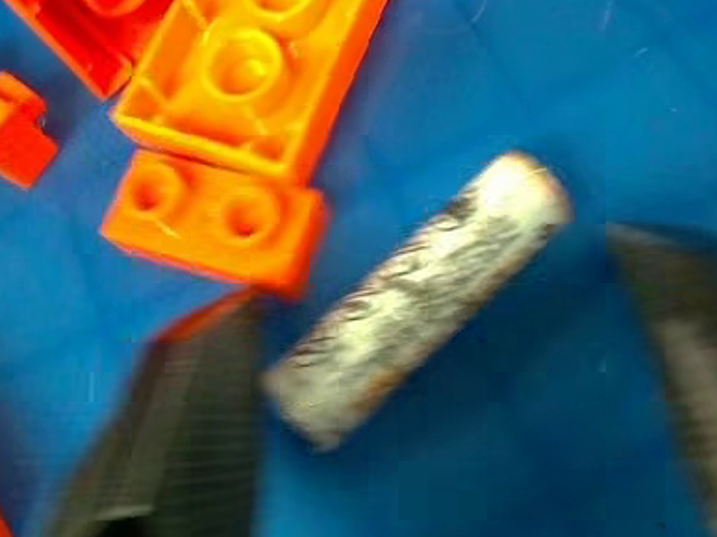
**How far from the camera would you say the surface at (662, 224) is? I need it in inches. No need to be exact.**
Approximately 4in

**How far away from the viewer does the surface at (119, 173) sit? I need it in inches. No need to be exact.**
Approximately 5in

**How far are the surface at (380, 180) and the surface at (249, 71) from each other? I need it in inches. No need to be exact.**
Approximately 1in

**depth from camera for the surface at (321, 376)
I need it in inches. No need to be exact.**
Approximately 4in

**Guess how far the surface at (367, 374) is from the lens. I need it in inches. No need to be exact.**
Approximately 4in

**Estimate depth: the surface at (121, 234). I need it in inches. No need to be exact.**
Approximately 4in

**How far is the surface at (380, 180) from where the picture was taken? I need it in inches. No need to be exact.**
Approximately 4in

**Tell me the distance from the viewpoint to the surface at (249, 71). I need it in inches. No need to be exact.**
Approximately 4in

